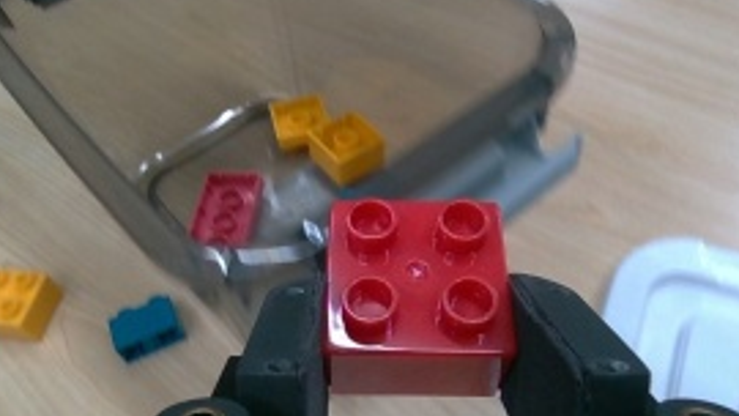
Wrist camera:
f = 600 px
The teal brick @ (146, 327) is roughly 0.032 m across.
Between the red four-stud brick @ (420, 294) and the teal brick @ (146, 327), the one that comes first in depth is the red four-stud brick.
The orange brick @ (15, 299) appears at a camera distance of 0.292 m.
